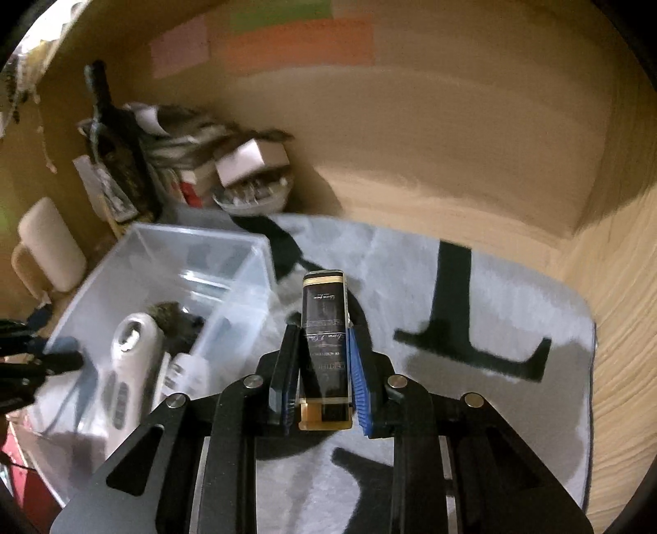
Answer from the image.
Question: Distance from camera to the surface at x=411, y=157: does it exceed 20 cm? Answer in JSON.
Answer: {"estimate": true}

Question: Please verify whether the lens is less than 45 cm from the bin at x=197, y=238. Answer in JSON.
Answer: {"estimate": true}

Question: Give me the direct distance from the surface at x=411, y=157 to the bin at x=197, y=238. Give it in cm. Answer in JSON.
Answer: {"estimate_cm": 25.5}

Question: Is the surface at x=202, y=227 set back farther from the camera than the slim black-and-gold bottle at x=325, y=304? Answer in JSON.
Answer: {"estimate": true}

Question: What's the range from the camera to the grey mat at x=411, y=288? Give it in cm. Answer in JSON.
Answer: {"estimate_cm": 23.9}

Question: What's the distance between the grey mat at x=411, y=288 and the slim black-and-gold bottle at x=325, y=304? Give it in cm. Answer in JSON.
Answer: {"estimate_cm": 14.6}

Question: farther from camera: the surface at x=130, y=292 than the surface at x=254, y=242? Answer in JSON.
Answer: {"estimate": true}

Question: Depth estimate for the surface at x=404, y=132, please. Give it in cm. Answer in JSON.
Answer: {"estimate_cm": 25.6}

